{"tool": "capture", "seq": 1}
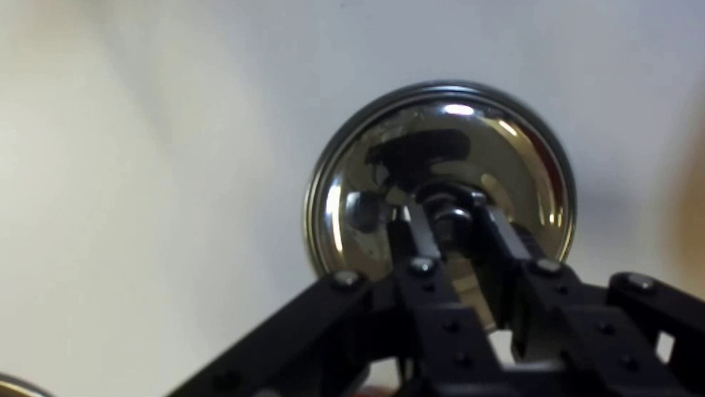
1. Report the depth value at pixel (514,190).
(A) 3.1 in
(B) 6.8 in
B
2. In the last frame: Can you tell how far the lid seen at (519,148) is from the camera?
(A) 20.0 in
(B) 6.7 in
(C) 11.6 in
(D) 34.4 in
B
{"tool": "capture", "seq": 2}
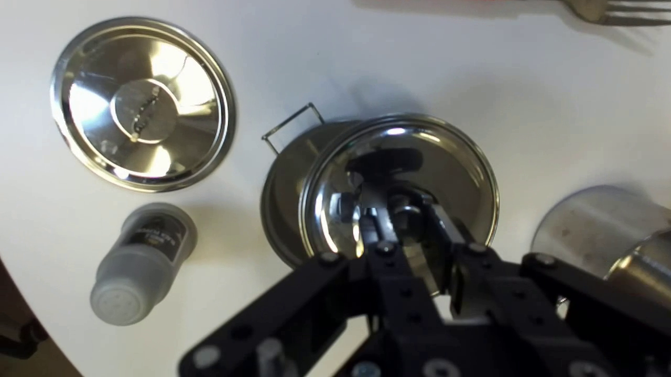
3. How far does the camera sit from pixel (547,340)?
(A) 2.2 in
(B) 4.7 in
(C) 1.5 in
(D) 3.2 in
D
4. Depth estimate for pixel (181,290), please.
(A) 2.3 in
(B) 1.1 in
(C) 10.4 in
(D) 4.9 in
C
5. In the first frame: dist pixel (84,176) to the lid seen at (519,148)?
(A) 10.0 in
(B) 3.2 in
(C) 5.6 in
C
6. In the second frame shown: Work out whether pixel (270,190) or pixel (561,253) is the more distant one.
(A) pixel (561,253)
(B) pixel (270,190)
A
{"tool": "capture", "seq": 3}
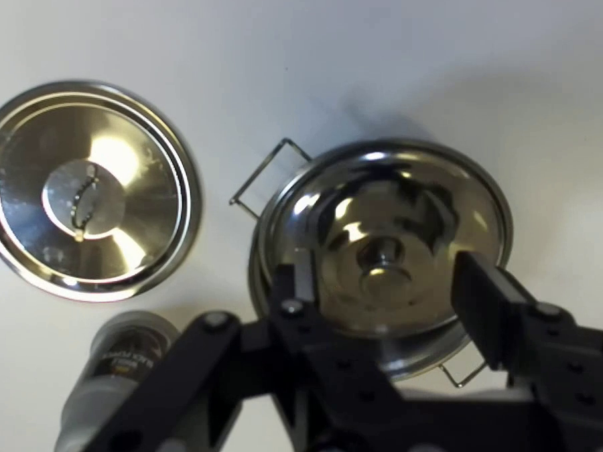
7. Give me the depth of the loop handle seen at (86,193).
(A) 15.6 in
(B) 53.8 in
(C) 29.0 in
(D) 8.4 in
D
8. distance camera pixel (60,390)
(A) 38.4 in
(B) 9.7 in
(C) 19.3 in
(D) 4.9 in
B
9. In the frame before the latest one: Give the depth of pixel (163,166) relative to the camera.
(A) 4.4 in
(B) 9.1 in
B
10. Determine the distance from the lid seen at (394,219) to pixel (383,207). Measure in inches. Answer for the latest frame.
0.2 in
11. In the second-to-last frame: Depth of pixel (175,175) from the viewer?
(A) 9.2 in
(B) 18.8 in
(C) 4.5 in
A
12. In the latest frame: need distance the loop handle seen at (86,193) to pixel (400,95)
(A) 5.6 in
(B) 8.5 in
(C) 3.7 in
A
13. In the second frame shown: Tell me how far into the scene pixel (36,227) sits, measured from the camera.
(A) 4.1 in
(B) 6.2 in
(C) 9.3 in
C
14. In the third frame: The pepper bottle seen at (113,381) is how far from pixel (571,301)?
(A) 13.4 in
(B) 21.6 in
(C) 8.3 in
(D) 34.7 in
C
